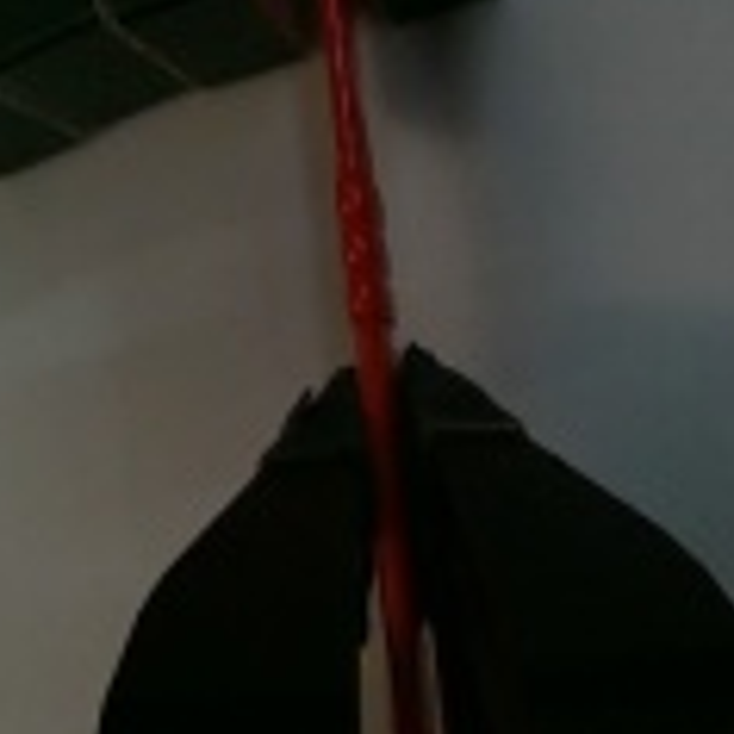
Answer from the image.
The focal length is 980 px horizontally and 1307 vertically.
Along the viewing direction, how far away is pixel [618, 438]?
16 centimeters
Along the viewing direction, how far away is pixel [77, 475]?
19 centimeters
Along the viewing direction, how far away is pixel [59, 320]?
19 centimeters
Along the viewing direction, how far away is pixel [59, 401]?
19 centimeters
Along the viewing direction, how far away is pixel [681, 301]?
16 centimeters
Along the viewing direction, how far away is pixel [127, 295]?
18 centimeters
